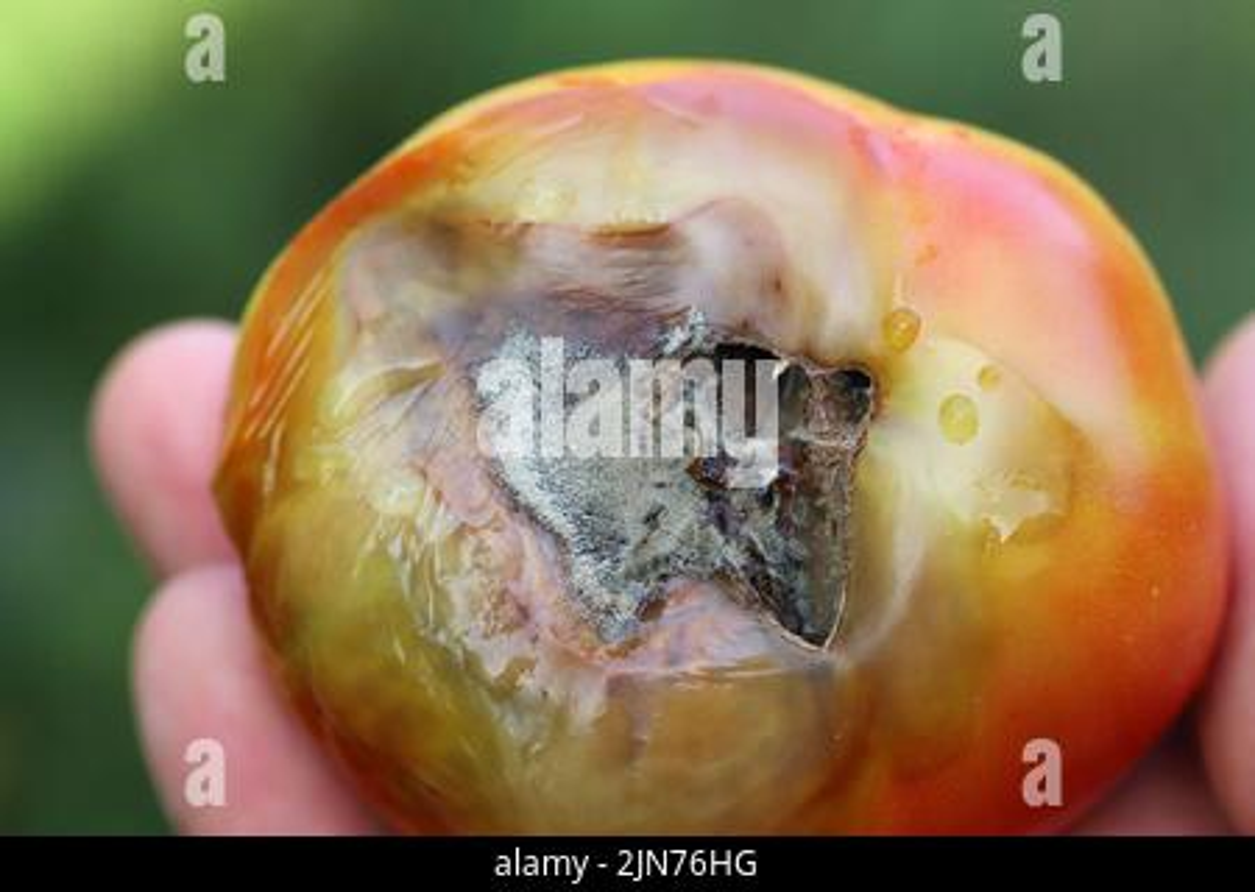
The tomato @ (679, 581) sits 8.5 in from the camera.
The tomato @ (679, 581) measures 3.0 in across.
